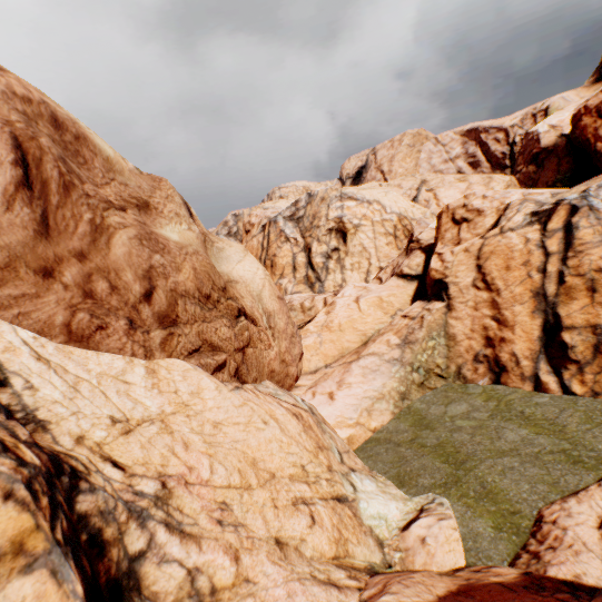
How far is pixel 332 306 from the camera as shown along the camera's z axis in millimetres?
21708

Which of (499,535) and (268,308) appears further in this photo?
(268,308)

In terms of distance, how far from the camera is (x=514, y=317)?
48.1 feet

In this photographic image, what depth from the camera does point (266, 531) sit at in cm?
654

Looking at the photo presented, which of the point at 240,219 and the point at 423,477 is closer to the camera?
the point at 423,477

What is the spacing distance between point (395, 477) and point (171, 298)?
8.62 m

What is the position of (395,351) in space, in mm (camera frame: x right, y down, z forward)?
(4406, 2365, 16529)

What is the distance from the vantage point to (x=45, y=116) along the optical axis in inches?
373

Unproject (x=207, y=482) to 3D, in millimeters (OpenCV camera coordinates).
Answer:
(-1873, 3640, 6935)

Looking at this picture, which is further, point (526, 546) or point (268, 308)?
point (268, 308)

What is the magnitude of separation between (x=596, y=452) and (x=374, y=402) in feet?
23.8

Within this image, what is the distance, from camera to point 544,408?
12.0 m

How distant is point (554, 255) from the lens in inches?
560

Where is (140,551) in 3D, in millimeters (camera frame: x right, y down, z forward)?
(-2469, 3861, 5273)

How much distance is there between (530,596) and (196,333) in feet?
30.7

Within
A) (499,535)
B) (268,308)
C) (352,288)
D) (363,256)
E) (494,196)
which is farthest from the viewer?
(363,256)

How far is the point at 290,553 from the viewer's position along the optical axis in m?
6.36

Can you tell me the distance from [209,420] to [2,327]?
184 inches

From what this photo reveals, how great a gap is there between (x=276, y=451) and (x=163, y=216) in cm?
861

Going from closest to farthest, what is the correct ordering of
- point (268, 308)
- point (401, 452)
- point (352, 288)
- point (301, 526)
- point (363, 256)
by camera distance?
point (301, 526)
point (401, 452)
point (268, 308)
point (352, 288)
point (363, 256)

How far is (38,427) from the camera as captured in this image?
580cm

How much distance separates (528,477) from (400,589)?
17.8 feet

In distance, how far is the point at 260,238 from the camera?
4015 cm
